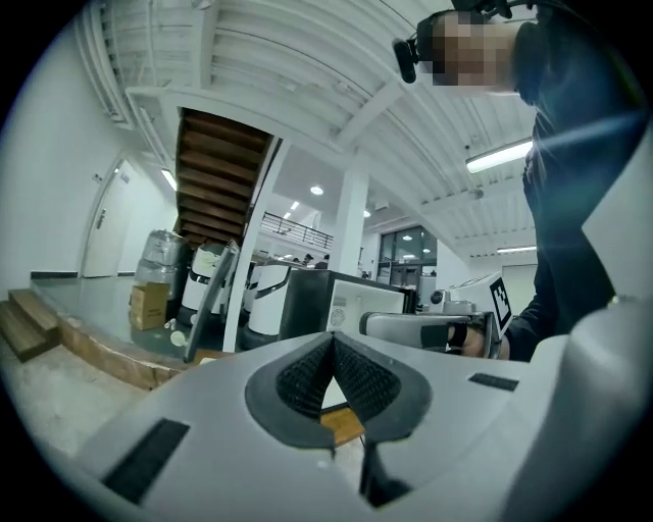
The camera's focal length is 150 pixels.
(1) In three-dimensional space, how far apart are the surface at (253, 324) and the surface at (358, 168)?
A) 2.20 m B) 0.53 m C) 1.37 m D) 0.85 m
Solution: A
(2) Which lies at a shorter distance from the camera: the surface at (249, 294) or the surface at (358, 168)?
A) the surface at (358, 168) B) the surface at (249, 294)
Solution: A
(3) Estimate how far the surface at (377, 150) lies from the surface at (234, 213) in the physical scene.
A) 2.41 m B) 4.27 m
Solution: A
